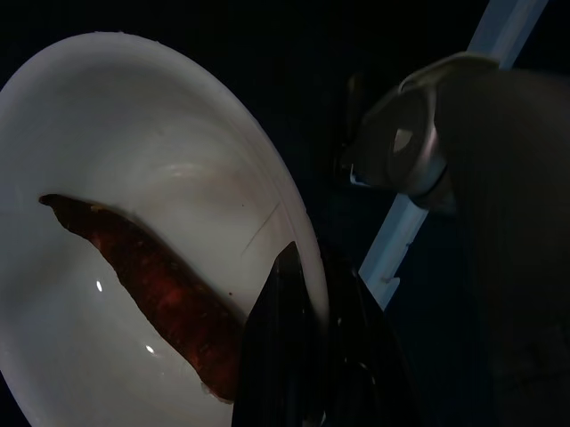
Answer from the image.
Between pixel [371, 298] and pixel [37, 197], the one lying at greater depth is pixel [37, 197].
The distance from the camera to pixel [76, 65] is 9cm.
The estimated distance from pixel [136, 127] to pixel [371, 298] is 10cm.
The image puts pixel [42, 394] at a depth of 14cm.
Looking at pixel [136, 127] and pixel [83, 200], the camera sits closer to pixel [136, 127].
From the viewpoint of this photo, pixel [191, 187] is 13cm away.
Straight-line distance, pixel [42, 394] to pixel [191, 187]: 10cm.
